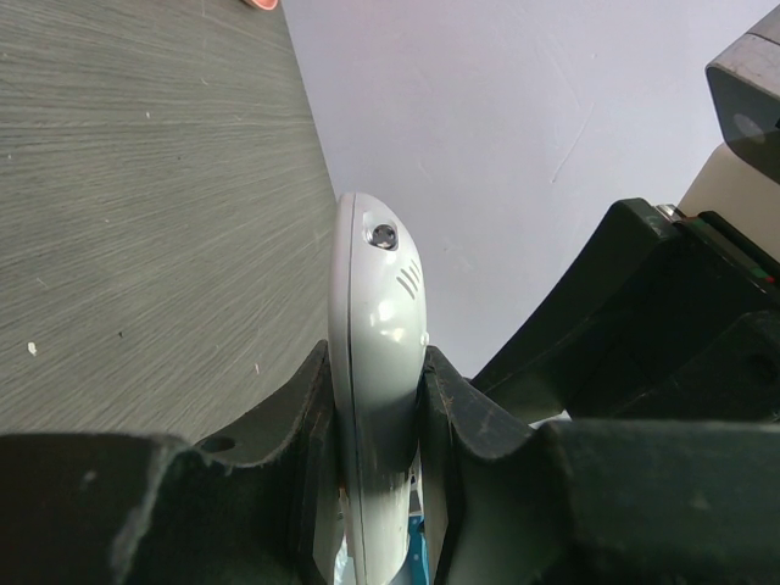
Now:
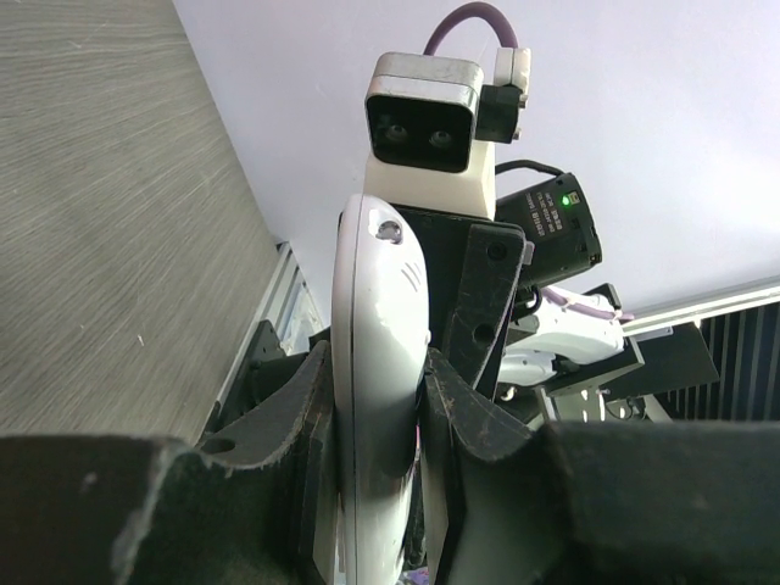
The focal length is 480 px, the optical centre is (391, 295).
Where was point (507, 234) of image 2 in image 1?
moved
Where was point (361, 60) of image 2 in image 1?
[462, 142]
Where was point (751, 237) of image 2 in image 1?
out of view
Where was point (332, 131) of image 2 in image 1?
[429, 203]
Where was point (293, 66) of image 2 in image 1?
[400, 145]
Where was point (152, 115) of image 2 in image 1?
[283, 178]
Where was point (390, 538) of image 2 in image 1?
moved
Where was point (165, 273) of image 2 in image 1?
[280, 313]
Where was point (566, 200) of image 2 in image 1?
hidden
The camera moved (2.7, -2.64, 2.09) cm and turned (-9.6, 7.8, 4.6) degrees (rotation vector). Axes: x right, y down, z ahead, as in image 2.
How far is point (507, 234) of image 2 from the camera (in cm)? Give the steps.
In image 1: it moved, so can't triangulate
Estimated depth ≈ 18.4 cm
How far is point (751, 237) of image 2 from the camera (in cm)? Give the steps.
In image 1: out of view, so can't triangulate
Estimated depth ≈ 75.5 cm
